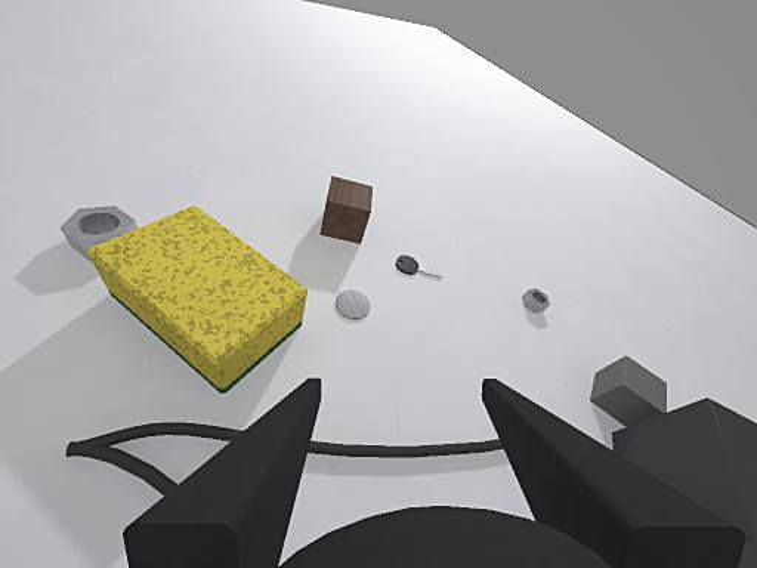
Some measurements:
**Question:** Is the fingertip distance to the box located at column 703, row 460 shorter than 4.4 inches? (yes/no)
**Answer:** no

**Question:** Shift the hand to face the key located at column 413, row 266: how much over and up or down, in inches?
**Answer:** To point right at the key located at column 413, row 266, I need to shift 0.7 inches right and 1.5 inches up.

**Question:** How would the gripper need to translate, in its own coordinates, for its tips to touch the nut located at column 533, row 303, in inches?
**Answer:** For the jaws to reach the nut located at column 533, row 303, they need to travel 4.8 inches right, 0.2 inches up and 5.3 inches forward.

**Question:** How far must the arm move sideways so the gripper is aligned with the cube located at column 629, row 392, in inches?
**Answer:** Centering the tool tip on the cube located at column 629, row 392 calls for a sideways translation of 6.2 inches right.

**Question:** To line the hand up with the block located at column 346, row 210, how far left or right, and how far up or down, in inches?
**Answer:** The lateral and vertical move bringing the gripper in line with the block located at column 346, row 210 is 1.4 inches left and 3.3 inches up.

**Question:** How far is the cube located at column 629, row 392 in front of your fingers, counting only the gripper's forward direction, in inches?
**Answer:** The approach-axis offset between the TCP and the cube located at column 629, row 392 is 2.5 inches.

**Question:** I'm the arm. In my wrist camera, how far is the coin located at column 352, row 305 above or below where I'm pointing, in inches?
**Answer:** The up/down move of the end effector in its own frame that lines it up with the coin located at column 352, row 305 is 0.6 inches up.

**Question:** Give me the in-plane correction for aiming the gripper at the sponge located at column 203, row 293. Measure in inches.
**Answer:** The lateral and vertical move bringing the gripper in line with the sponge located at column 203, row 293 is 4.0 inches left and 1.5 inches up.

